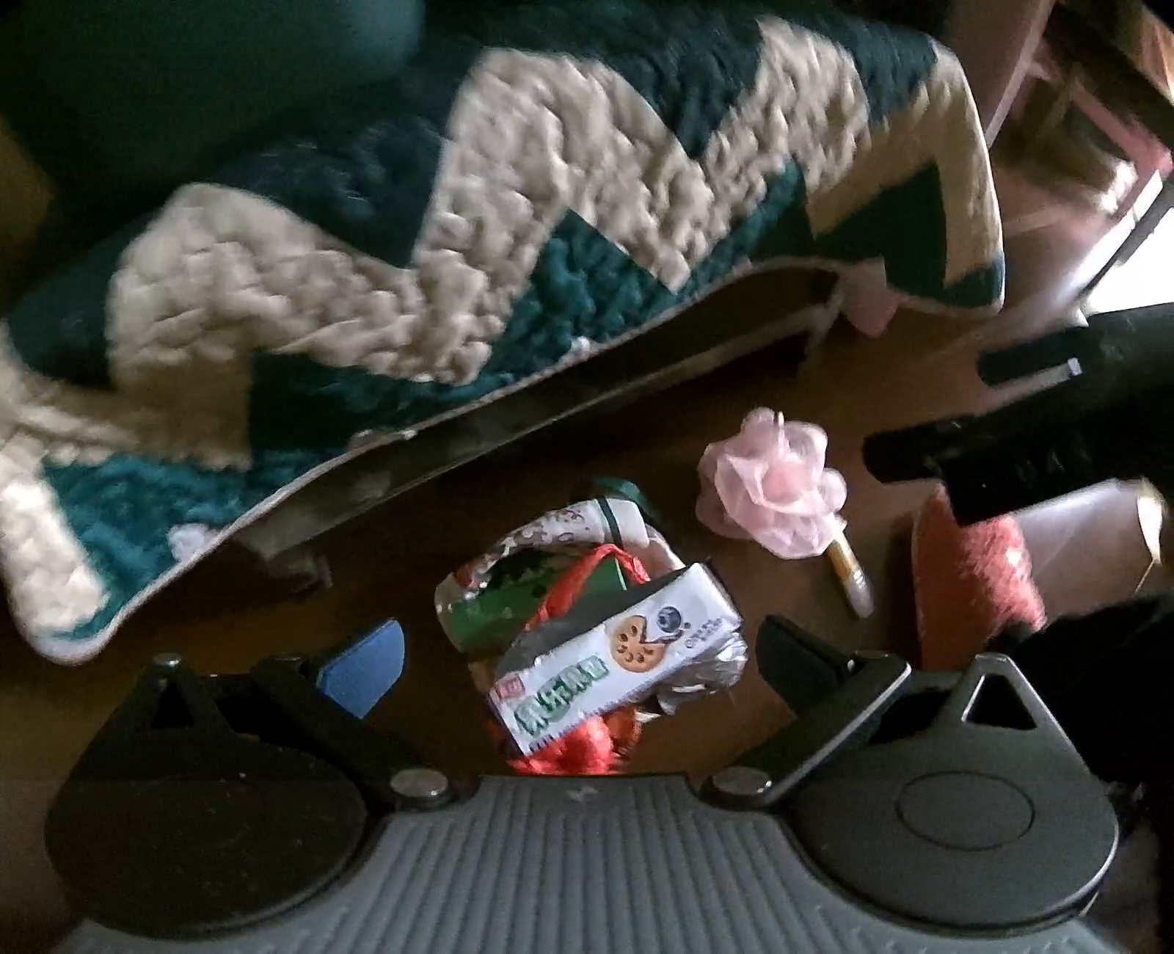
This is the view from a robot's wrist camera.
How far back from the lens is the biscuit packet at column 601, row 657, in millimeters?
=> 350
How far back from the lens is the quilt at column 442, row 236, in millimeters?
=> 199
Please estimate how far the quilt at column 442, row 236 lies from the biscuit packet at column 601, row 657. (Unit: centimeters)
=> 26.8
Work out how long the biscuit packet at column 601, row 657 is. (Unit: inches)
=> 6.9
